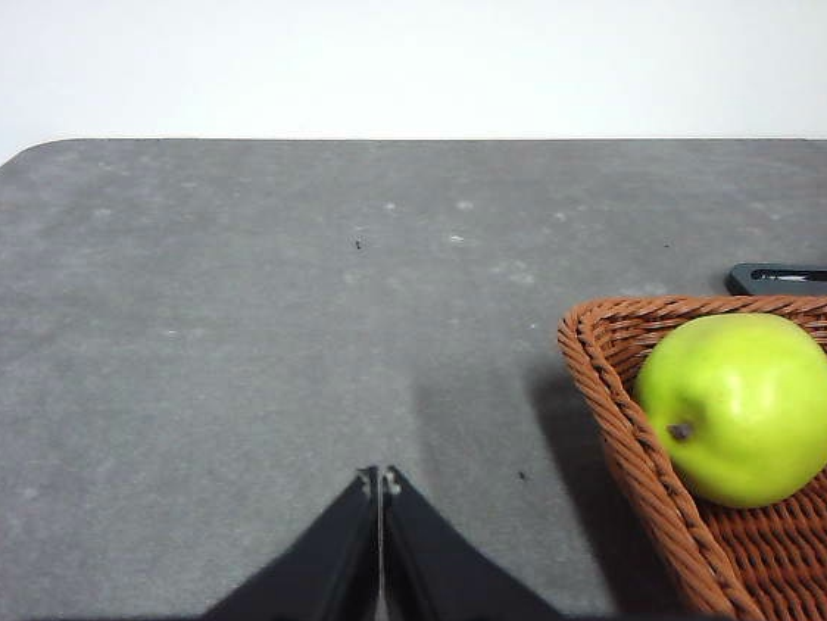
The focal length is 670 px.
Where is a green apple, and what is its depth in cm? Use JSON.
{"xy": [737, 390], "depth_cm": 23.2}
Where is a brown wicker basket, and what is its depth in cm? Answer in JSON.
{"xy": [767, 562], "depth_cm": 24.5}
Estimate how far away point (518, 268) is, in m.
0.479
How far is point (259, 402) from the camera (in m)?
0.342
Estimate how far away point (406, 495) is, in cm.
11.4
